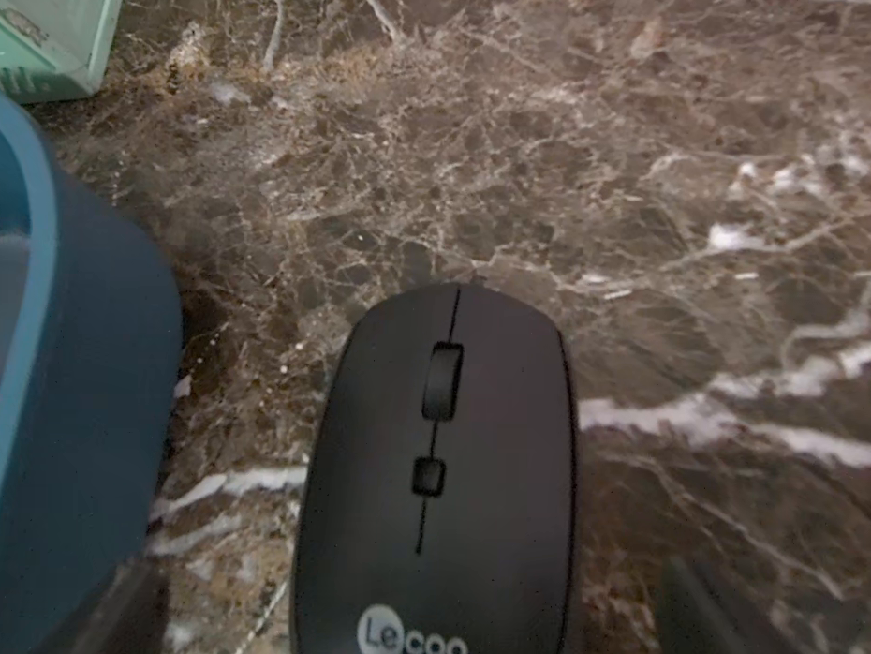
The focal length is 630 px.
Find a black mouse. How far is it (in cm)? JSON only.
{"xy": [435, 620], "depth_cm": 11.5}
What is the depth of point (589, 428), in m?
0.146
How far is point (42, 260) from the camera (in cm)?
11.8
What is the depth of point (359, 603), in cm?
11.9
